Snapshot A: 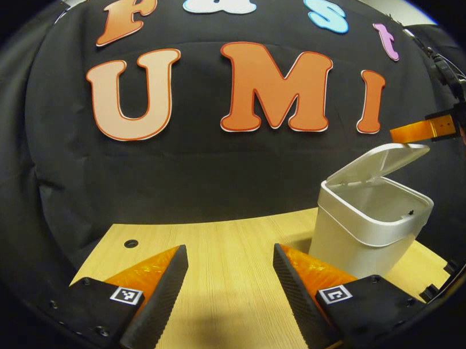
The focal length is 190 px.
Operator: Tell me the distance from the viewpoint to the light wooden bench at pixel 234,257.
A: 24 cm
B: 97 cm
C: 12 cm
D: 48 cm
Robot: D
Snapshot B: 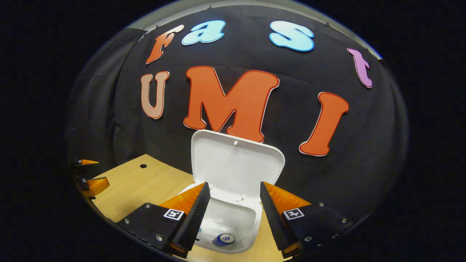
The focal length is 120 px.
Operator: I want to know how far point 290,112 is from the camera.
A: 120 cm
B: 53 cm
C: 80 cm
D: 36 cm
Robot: D
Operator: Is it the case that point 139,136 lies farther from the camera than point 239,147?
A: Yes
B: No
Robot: A
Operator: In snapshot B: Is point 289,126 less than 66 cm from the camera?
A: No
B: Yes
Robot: B
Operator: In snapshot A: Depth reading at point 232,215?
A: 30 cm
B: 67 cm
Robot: B
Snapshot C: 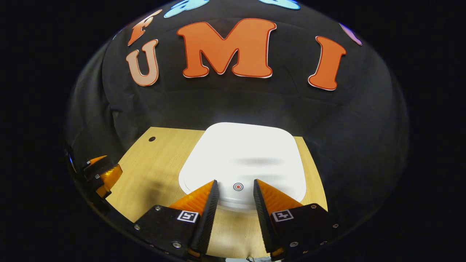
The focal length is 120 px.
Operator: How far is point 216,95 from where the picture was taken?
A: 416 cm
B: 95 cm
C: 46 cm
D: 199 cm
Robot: C
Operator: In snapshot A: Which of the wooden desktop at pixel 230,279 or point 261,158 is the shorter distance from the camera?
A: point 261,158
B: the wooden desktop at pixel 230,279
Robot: B
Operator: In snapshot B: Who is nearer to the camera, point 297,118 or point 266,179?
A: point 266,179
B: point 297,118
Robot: A
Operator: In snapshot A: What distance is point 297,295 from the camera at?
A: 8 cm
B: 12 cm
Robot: A
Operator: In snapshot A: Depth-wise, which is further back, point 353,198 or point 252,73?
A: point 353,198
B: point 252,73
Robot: B
